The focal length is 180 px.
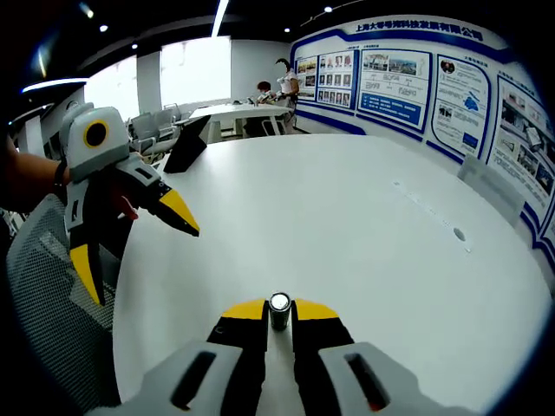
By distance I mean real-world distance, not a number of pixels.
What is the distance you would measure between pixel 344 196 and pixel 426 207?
0.212m

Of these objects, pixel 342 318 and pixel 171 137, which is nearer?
pixel 342 318

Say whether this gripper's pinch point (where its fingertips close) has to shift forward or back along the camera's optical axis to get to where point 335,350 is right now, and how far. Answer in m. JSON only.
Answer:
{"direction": "back", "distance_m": 0.075}

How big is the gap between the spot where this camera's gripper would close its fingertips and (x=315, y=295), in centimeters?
6.6

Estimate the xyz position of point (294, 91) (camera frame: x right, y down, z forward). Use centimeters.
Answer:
(18.6, -168.1, 210.2)

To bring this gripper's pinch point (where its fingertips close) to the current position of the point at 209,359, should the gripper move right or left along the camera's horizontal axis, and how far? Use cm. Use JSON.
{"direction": "left", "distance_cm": 2.9}

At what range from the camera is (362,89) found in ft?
6.772

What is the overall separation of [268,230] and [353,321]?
0.534 ft

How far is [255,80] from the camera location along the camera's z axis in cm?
354.5

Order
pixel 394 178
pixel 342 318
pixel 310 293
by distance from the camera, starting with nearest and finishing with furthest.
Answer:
pixel 342 318 < pixel 310 293 < pixel 394 178

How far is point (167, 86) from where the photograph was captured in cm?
283.0

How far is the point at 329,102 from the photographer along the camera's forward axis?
2.855 metres

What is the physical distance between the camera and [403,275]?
0.626 ft

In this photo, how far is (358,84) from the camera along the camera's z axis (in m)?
2.092

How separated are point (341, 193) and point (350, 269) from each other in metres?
0.178

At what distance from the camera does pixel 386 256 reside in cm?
21.7

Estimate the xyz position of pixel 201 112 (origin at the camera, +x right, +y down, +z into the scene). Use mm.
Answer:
(-1099, -1408, 2080)

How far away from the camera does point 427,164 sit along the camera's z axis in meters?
0.611

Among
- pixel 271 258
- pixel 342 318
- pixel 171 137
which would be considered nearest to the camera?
pixel 342 318

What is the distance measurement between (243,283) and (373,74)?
2.899m

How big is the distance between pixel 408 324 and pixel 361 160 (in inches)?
19.07

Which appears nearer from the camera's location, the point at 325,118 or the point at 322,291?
the point at 322,291

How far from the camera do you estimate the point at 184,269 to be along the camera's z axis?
0.635 ft

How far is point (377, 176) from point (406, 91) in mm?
2119

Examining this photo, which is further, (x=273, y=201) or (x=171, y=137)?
(x=171, y=137)

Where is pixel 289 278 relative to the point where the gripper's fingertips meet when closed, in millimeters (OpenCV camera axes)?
(5, 11, 69)

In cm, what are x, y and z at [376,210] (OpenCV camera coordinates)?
(17.6, -0.6, 30.4)
